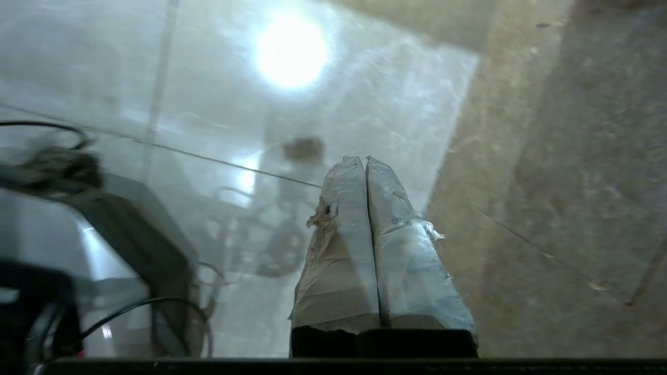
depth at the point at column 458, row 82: 646 millimeters
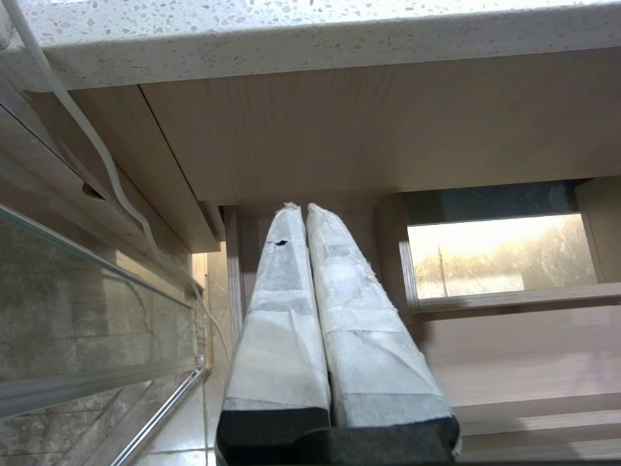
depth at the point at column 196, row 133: 350 millimeters
